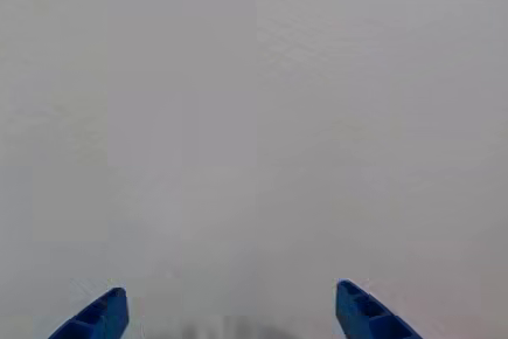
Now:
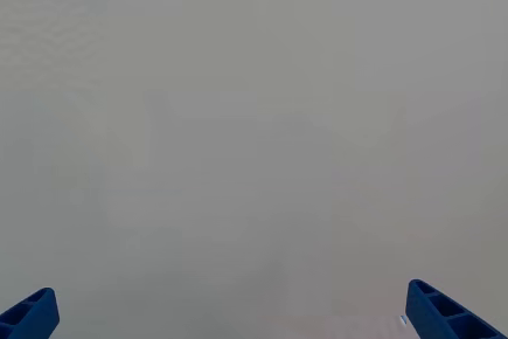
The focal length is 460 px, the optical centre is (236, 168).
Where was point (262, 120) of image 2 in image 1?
[265, 118]
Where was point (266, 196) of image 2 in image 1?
[279, 197]
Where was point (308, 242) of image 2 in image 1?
[329, 240]
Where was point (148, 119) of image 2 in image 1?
[143, 129]
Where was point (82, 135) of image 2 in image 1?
[76, 152]
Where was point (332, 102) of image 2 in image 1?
[340, 90]
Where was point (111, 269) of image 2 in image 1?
[123, 285]
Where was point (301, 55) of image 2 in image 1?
[302, 44]
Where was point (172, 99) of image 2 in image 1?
[166, 106]
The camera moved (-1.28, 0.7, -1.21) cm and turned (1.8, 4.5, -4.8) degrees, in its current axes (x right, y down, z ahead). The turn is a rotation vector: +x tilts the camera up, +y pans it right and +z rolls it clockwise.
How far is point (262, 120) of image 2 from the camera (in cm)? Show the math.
Same point in image 1: (265, 118)
Lens distortion: small
Corrected for the turn = (265, 118) rotated by (-1.8, -4.5, 4.8) degrees = (232, 134)
Disparity in x = 232 - 262 = -30 px
Pixels from centre = 232 - 236 = -4 px
Depth = (focal length * move right - pixels from centre * move ahead) / disparity = (460 * (-1.28) - (-4) * (-1.21)) / (-30) = (-588.8 - 4.84) / (-30) = -593.64 / (-30) = 19.8 cm
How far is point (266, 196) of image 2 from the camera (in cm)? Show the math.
Same point in image 1: (279, 197)
Lens distortion: small
Corrected for the turn = (279, 197) rotated by (-1.8, -4.5, 4.8) degrees = (240, 213)
Disparity in x = 240 - 266 = -26 px
Pixels from centre = 240 - 236 = 4 px
Depth = (focal length * move right - pixels from centre * move ahead) / disparity = (460 * (-1.28) - 4 * (-1.21)) / (-26) = (-588.8 - (-4.84)) / (-26) = -583.96 / (-26) = 22.5 cm
